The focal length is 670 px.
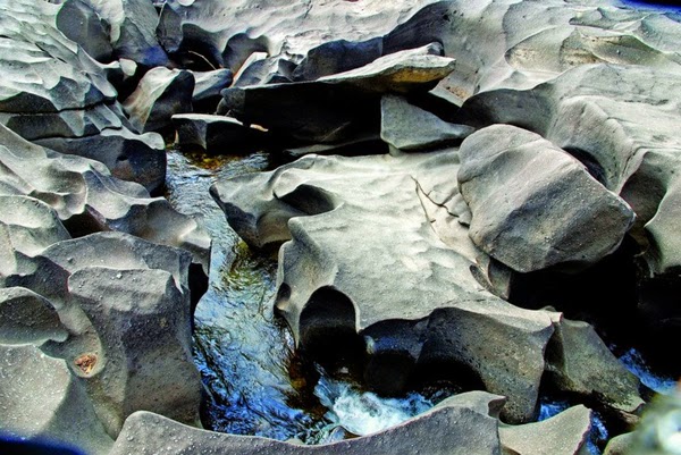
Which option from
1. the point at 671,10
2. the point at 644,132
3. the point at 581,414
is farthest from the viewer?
the point at 671,10

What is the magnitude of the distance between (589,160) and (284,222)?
170 centimetres

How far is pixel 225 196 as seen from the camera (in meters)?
3.86

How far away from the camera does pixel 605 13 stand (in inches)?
189

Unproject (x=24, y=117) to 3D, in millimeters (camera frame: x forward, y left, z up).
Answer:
(3953, 1874, 653)

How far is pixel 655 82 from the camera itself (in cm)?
395

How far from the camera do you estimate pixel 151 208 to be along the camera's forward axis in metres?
3.33

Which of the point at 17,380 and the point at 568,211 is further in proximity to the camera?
the point at 568,211

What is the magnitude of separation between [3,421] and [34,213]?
48.6 inches

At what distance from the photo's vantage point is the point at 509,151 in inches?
131

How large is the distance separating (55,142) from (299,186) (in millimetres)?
1578

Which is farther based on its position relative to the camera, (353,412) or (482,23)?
(482,23)

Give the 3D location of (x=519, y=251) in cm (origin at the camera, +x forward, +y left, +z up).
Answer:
(305, -82, -11)

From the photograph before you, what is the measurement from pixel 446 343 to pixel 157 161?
2475 mm

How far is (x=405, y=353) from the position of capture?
276 centimetres

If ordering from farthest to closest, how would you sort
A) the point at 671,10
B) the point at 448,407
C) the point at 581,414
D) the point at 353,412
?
1. the point at 671,10
2. the point at 353,412
3. the point at 581,414
4. the point at 448,407

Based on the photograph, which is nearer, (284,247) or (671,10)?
(284,247)

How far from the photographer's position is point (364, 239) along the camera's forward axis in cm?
313

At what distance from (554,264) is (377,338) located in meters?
0.90

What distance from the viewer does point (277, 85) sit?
462cm

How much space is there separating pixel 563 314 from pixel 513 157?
31.8 inches

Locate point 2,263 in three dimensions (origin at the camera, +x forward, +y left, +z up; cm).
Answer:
(255, 129, -14)

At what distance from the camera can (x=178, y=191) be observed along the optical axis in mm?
4641
